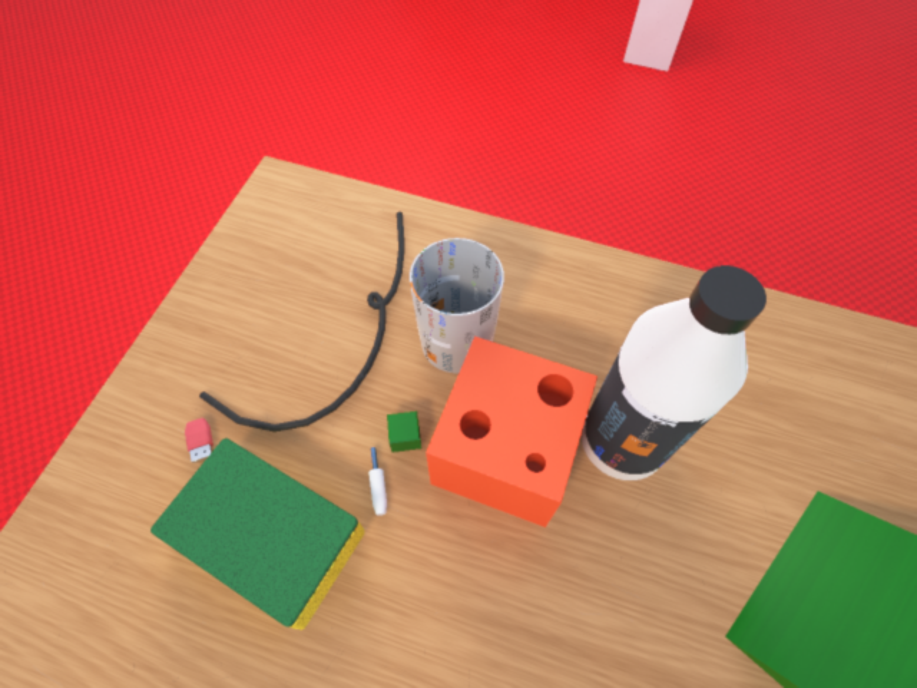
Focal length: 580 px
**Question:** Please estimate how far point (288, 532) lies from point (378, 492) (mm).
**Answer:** Roughly 66 mm.

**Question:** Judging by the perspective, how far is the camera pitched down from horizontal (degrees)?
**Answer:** Roughly 61 deg.

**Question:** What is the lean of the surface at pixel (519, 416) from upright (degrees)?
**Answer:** Roughly 90 deg.

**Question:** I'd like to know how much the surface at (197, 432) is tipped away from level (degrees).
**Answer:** Roughly 2 deg.

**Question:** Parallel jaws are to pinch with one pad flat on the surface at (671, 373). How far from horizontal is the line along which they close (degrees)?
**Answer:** Roughly 26 deg.

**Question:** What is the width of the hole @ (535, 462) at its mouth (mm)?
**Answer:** Roughly 13 mm.

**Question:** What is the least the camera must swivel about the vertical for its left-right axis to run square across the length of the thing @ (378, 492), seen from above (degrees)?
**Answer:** Roughly 11 deg.

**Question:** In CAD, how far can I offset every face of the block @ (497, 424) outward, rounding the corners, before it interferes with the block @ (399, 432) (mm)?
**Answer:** Roughly 16 mm.

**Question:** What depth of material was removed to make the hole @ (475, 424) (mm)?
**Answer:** Roughly 29 mm.

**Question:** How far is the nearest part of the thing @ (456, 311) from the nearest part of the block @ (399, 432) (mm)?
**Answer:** Roughly 45 mm.

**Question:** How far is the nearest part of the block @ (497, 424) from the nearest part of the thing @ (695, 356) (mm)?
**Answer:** Roughly 5 mm.

